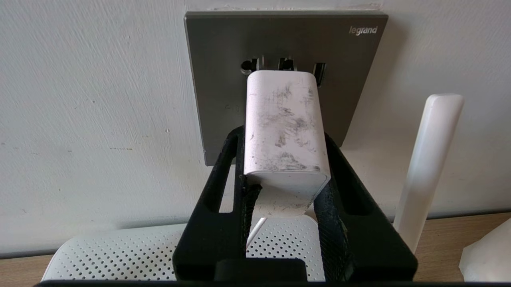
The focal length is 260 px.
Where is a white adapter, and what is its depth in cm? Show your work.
Pixel: (285, 132)
Endpoints: (244, 148), (324, 136)
Size in the image = sqrt((324 - 244)^2 + (148 - 136)^2) = 81 px
Physical size: about 3.0 cm
Depth = focal length * physical size / size in the image = 260 * 3.0 / 81 = 9.6 cm
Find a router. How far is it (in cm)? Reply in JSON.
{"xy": [119, 247], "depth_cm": 20.0}
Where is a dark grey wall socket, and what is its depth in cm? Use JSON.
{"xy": [287, 36], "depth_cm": 11.5}
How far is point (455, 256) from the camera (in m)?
0.239
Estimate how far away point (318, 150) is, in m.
0.094
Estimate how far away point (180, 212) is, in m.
0.218
